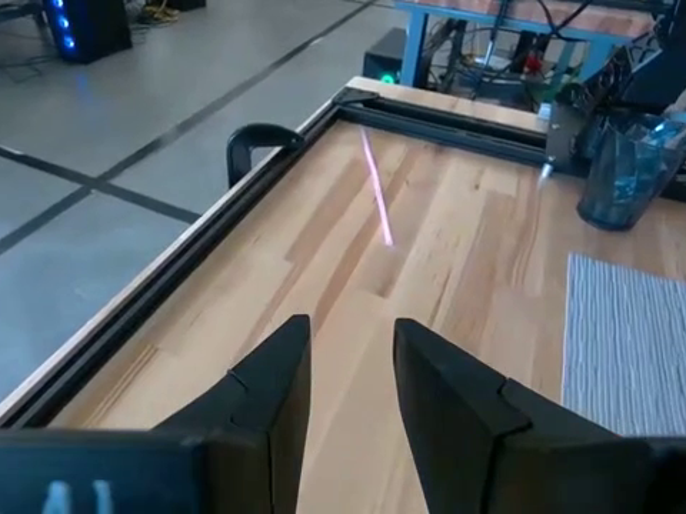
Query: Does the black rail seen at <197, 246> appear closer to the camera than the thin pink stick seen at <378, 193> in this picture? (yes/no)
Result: yes
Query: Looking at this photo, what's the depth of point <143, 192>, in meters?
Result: 2.008 m or so.
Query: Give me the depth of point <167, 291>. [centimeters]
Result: Its depth is about 42.0 cm.
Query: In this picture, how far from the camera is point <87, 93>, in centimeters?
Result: It's 273.3 cm away.
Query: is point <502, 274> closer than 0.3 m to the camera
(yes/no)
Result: no
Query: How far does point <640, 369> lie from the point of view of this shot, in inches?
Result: It's roughly 16.0 in from the lens.
